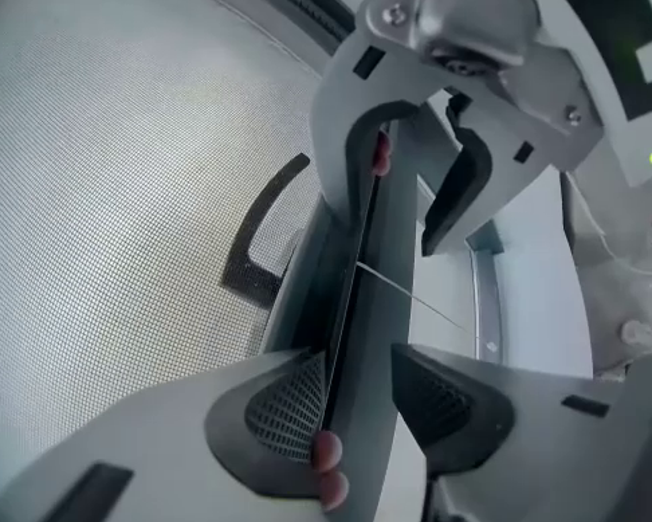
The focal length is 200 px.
Tell me the distance between the camera and the spot at (344, 114). Give it in cm. Use a full sentence. Answer: From the viewpoint of this photo, the spot at (344, 114) is 6.6 cm away.
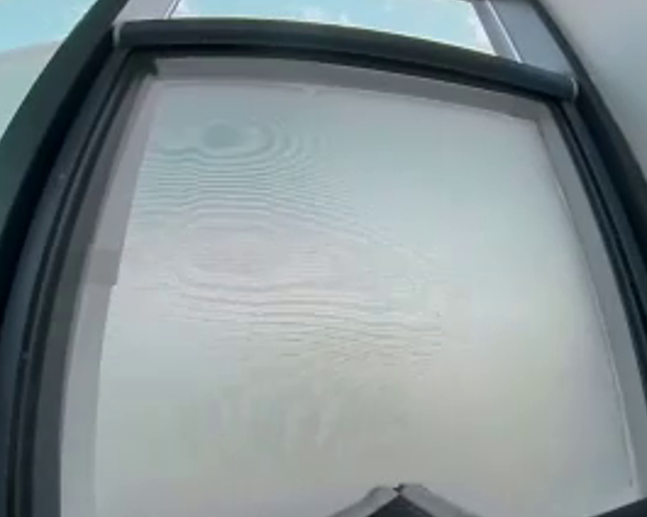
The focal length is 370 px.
Tell me the distance between the camera and the spot at (133, 28). Give it in cm. Use a full sentence. Answer: From the viewpoint of this photo, the spot at (133, 28) is 55.4 cm away.
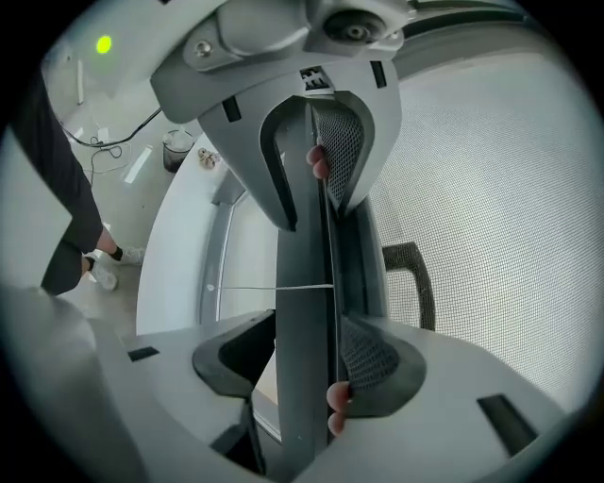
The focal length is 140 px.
Tell me the distance between the camera and the spot at (369, 343). Give it in cm. Use a full sentence. Answer: From the viewpoint of this photo, the spot at (369, 343) is 6.3 cm away.
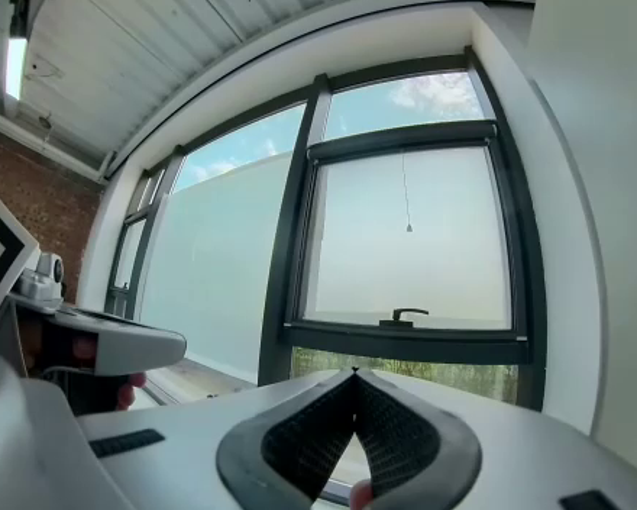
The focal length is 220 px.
Tell me the distance between the camera and the spot at (359, 232). Give it in cm. Use a full sentence. Answer: From the viewpoint of this photo, the spot at (359, 232) is 88.6 cm away.
